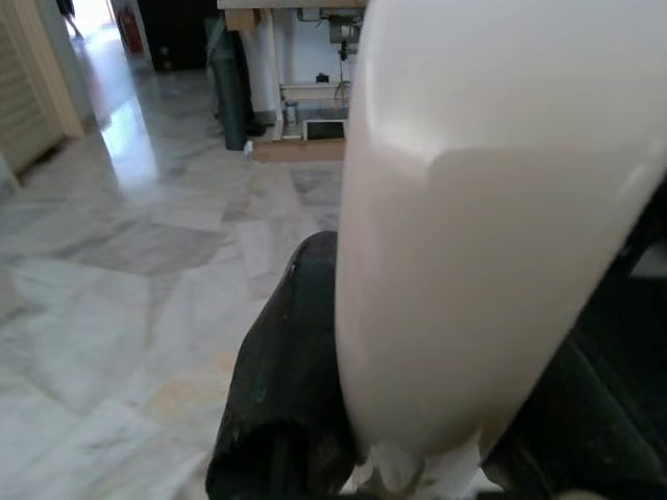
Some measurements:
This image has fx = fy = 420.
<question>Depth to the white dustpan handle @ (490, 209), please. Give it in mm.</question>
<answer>57</answer>
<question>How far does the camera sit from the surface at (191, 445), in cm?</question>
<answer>89.7</answer>
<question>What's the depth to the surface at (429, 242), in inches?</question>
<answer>2.5</answer>
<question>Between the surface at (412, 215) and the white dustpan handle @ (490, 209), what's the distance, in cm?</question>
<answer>1.1</answer>
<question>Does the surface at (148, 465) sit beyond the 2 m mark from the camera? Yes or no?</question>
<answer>No</answer>
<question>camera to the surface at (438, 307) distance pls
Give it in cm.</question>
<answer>6.8</answer>
